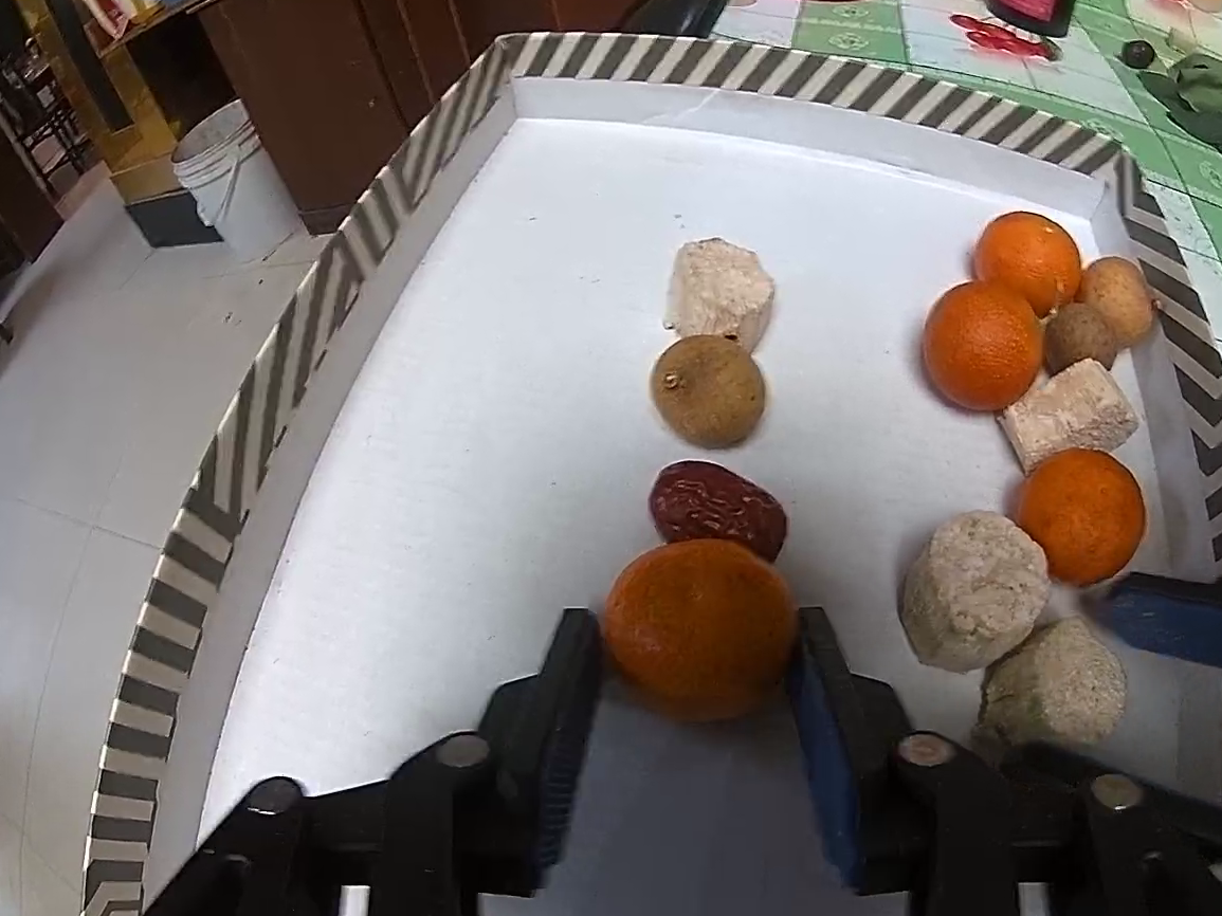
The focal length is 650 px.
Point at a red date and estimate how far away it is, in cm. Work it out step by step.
Position in the image: (716, 508)
Edge pixels: (649, 495), (787, 520)
Span in the image = √((787 − 649)² + (520 − 495)²) = 140 px
True span ≈ 2.8 cm
Distance from the camera = focal length × true span / span in the image = 650 × 2.8 / 140 = 13.0 cm
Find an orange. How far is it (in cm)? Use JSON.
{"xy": [698, 643], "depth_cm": 10.0}
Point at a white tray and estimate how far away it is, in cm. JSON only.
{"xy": [534, 209], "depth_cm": 18.8}
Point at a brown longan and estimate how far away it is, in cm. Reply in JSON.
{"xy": [709, 389], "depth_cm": 13.2}
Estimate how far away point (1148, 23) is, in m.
0.328
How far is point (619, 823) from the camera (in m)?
0.110
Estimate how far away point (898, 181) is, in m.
0.197
